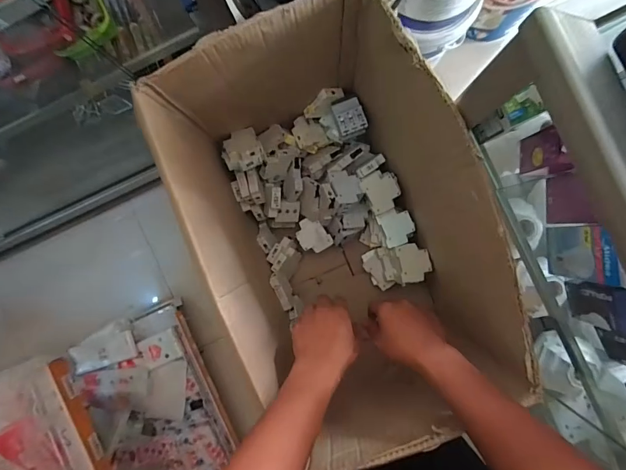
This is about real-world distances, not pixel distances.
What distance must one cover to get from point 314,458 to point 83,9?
87.9 centimetres

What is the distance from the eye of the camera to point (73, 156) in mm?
1078

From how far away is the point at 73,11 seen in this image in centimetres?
71.4

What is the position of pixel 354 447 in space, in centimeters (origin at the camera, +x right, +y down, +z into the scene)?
(5.3, 27.3, 48.4)

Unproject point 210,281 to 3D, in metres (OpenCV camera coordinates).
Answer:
(-0.124, 0.057, 0.456)

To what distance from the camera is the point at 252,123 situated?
759 mm

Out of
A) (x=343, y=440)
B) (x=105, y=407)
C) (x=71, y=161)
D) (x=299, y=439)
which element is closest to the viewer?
(x=299, y=439)

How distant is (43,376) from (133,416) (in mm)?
583

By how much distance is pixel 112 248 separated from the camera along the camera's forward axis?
1724 mm

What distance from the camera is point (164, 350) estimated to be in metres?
1.232

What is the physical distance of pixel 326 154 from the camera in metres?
0.828

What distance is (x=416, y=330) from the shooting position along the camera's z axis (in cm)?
48.5

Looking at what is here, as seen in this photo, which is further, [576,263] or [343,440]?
[343,440]

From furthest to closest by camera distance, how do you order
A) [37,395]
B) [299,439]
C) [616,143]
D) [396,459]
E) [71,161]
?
[71,161], [37,395], [396,459], [299,439], [616,143]

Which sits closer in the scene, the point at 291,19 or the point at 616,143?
the point at 616,143

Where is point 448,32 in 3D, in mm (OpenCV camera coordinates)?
(365, -546, 1017)

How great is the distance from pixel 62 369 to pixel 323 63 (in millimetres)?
811

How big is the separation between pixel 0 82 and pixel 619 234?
96.9 cm

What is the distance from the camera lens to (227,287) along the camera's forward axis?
0.509 meters

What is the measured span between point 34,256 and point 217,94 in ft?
4.552

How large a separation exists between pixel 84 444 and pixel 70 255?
1068mm

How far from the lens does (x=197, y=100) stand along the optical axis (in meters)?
0.571

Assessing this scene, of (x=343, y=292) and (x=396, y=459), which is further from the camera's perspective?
(x=343, y=292)
